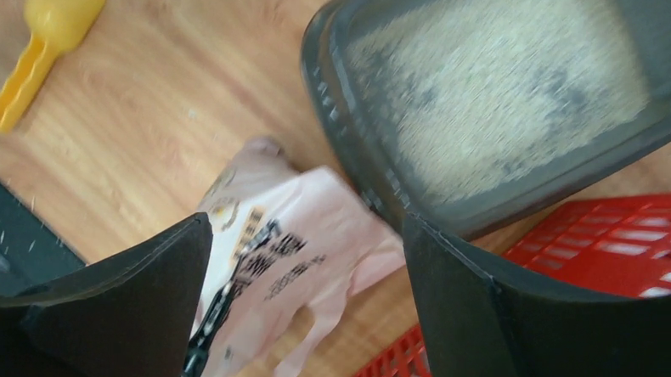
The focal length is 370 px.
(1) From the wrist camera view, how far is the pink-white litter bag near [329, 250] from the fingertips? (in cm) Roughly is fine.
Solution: 14 centimeters.
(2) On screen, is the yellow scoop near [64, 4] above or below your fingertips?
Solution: Above.
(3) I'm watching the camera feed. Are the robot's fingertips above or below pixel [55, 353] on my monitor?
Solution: Above.
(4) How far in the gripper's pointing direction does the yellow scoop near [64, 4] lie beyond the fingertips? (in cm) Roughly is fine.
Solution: 31 centimeters.
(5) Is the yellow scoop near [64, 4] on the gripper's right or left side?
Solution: Left.
